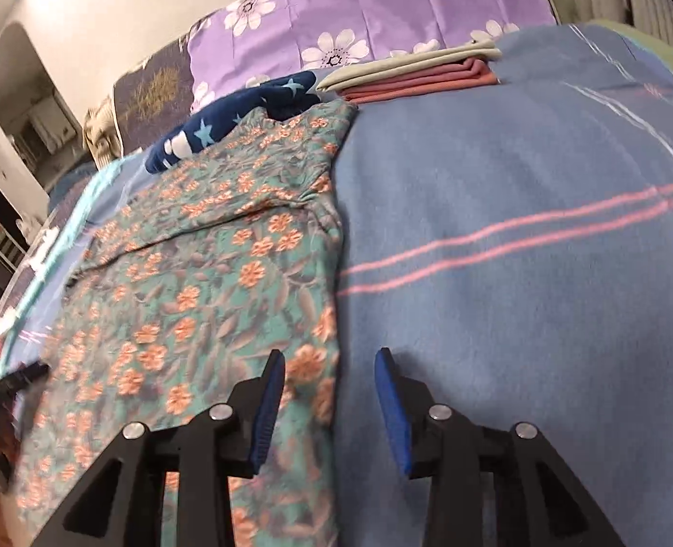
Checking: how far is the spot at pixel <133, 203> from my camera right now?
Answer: Depth: 398 mm.
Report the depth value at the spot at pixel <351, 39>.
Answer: Its depth is about 759 mm.
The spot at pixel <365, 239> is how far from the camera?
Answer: 160 mm.
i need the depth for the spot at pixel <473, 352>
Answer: Its depth is about 103 mm.
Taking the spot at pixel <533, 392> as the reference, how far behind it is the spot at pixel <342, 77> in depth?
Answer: Estimated 208 mm.
